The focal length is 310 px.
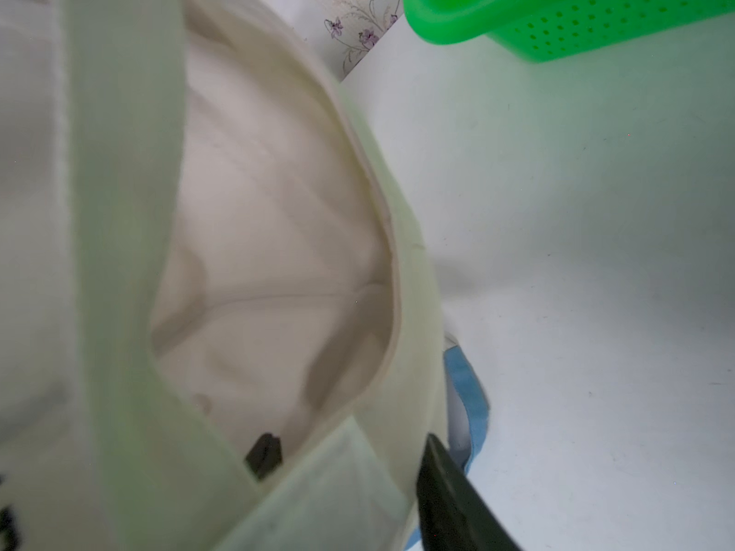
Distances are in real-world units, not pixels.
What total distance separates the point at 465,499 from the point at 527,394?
16.4cm

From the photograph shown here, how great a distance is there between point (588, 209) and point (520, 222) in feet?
0.126

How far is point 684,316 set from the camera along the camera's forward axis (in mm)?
167

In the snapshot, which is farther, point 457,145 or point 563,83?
point 457,145

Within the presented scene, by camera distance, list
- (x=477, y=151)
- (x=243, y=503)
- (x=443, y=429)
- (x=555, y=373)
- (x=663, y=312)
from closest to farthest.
(x=243, y=503) < (x=443, y=429) < (x=663, y=312) < (x=555, y=373) < (x=477, y=151)

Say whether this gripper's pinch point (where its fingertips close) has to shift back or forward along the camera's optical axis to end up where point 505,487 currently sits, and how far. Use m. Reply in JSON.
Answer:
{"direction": "forward", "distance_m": 0.116}

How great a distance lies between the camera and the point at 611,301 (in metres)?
0.187

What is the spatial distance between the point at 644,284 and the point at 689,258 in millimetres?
21

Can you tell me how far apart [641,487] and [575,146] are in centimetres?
18.3

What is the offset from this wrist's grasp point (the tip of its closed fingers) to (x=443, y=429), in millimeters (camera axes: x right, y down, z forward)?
(31, -6, 4)

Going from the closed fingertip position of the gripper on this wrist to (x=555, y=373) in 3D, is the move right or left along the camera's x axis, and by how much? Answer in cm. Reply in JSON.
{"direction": "right", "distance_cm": 12.2}

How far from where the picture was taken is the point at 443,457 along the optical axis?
8.4 cm

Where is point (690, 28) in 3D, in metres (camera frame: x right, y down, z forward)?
(0.172, -0.124, 0.181)

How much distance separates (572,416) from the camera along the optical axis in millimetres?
192

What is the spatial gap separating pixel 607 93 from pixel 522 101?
0.171ft

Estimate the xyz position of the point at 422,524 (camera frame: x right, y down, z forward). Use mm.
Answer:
(13, 59, 80)

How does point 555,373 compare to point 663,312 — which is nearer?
point 663,312

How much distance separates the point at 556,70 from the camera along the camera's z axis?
0.745 ft

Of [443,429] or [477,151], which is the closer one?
[443,429]

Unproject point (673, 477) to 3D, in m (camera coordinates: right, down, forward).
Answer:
(0.145, 0.090, 0.162)

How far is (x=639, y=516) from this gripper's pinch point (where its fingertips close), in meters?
0.172

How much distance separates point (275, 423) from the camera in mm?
182

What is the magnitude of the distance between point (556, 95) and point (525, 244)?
0.098m

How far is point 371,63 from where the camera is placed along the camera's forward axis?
0.385 meters

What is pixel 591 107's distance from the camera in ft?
0.684

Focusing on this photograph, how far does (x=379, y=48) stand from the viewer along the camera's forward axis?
0.378 m

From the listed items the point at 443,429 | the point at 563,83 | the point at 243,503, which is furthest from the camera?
the point at 563,83
